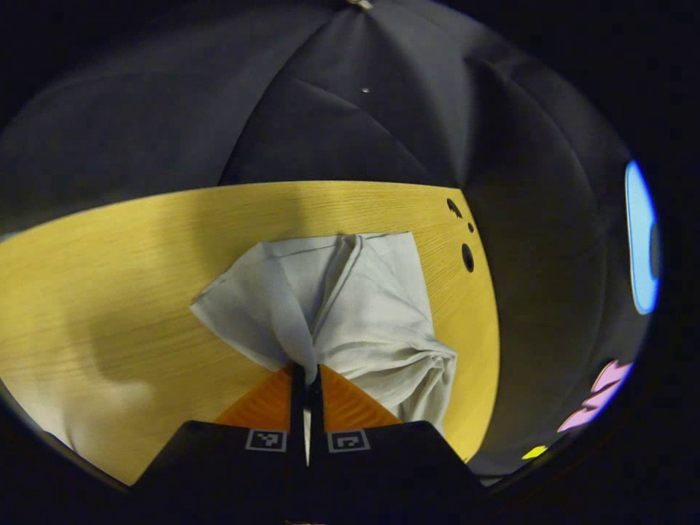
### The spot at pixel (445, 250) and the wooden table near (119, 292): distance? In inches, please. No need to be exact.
14

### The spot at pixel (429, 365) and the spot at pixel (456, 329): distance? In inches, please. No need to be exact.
6

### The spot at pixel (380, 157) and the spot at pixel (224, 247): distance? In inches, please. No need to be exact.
18

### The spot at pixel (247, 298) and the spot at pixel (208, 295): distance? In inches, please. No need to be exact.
1

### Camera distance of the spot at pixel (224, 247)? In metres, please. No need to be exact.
0.13

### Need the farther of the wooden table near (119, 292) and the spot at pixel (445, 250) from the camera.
spot at pixel (445, 250)

